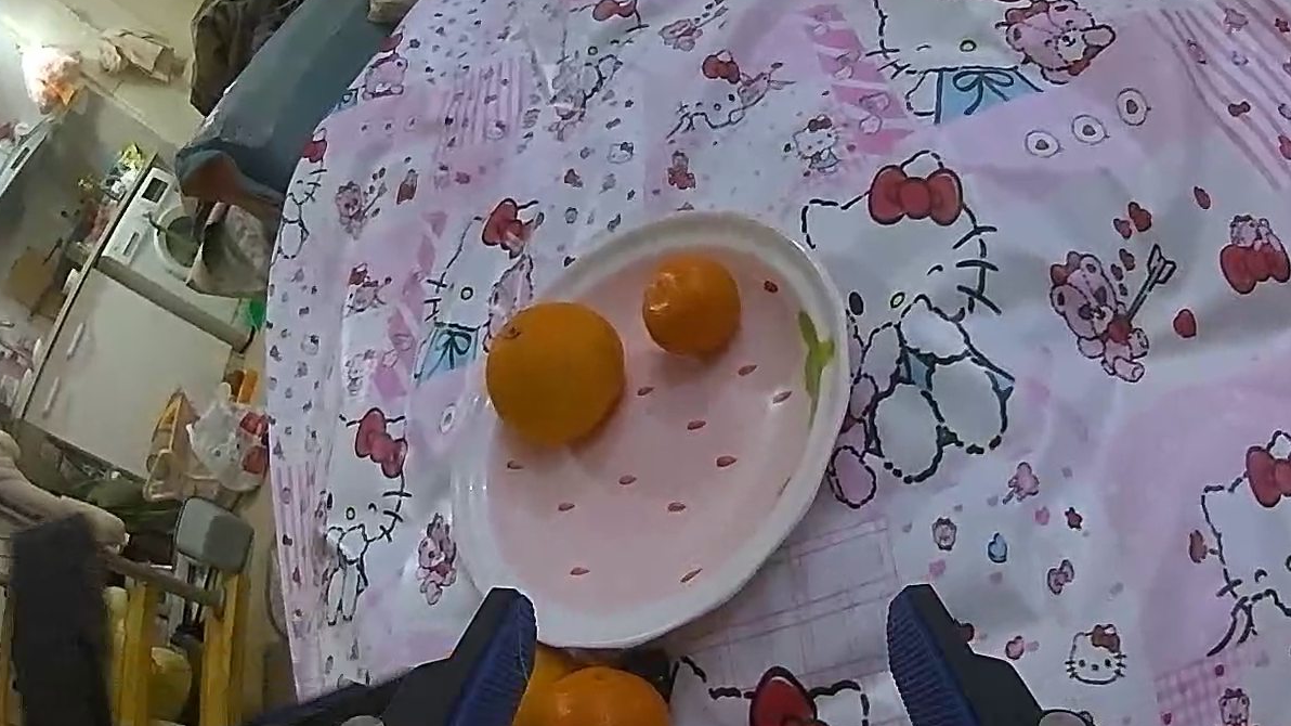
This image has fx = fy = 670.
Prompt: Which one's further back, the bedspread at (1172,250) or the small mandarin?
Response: The small mandarin is deeper.

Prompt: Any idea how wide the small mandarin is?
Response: Around 0.042 metres, I'd say.

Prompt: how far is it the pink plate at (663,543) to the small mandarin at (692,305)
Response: Estimated: 0.097 metres.

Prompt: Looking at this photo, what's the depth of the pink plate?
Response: It's roughly 0.264 metres from the lens.

